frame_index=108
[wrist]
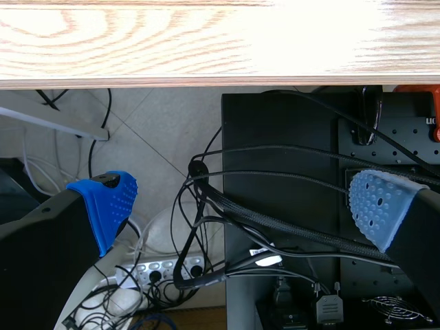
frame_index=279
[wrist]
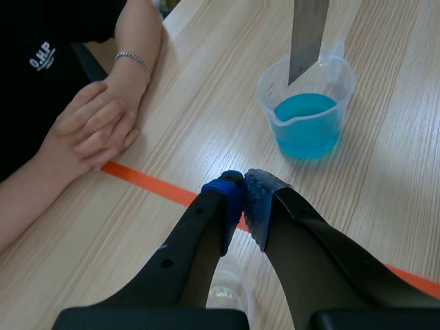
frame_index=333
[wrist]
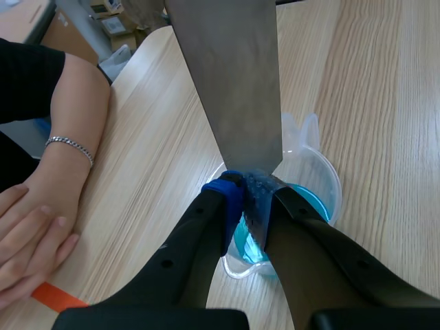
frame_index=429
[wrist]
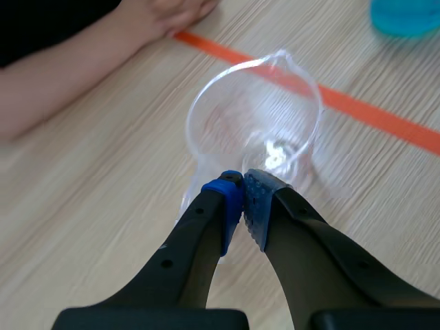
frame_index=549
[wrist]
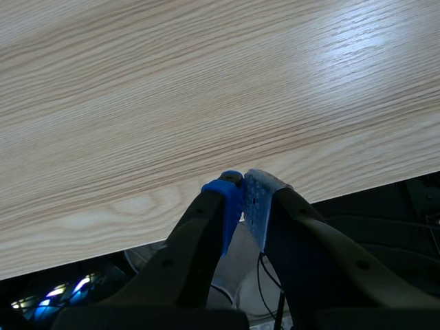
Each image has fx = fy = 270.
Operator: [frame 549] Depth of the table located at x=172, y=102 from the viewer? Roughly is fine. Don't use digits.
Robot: twenty centimetres
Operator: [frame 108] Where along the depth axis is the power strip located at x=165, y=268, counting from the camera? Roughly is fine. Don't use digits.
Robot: seventy-eight centimetres
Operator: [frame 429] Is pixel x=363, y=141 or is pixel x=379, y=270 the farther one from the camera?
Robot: pixel x=363, y=141
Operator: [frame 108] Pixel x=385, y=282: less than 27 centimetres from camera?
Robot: no
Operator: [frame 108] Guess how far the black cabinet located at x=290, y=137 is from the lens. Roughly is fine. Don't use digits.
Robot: thirty-six centimetres
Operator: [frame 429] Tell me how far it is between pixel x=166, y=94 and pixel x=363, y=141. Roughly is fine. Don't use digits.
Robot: twenty-four centimetres
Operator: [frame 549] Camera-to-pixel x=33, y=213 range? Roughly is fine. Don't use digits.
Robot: twenty-one centimetres
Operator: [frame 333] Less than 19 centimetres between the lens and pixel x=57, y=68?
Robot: no
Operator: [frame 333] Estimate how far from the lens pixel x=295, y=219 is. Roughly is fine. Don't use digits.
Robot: eight centimetres
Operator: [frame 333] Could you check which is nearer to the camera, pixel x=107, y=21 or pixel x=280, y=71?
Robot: pixel x=280, y=71
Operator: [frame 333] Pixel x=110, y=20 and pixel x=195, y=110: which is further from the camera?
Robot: pixel x=110, y=20
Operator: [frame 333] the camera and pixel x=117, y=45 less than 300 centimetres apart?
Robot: yes
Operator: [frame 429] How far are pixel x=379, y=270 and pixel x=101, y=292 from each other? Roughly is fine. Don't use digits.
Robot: twenty-seven centimetres
